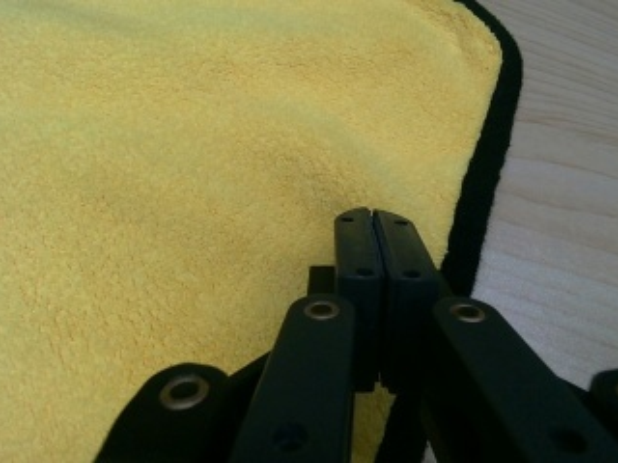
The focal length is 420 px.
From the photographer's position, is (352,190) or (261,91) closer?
(352,190)

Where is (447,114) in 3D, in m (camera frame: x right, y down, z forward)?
(0.046, -0.039, 0.137)

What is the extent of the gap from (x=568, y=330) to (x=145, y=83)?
0.135m

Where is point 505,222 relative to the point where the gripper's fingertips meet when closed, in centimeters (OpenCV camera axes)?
(4.2, -0.9, 1.0)

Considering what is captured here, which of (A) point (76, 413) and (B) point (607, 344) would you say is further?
(B) point (607, 344)

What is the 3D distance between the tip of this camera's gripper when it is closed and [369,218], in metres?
0.019

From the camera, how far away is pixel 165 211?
0.102 metres

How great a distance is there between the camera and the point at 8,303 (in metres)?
0.094

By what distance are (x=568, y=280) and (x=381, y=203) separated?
0.061 metres

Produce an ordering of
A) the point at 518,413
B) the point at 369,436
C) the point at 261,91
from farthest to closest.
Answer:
the point at 261,91
the point at 369,436
the point at 518,413

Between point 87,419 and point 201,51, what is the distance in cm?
10.2

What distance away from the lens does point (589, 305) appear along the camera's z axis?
0.112 meters

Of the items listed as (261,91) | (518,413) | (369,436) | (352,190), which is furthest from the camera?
(261,91)

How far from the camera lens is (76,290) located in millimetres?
95

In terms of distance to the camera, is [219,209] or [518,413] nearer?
[518,413]

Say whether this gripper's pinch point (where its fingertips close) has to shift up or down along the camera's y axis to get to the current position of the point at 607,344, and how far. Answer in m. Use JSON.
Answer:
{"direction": "down", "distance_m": 0.024}

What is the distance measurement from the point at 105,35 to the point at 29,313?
0.083 meters

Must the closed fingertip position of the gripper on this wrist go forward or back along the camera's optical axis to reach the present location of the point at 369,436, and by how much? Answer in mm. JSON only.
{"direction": "back", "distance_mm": 28}

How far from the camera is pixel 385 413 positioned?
0.085 meters

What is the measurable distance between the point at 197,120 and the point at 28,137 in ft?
0.133

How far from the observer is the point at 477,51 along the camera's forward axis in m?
0.150

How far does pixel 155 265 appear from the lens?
9.8 centimetres

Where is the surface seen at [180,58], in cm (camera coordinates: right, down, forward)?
(-3.8, -5.1, 12.6)

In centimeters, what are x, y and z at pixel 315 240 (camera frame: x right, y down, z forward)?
(0.2, 0.2, 10.2)

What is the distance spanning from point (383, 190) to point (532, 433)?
7.0 centimetres

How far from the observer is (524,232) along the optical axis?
4.75 inches

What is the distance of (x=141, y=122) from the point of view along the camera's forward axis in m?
0.114
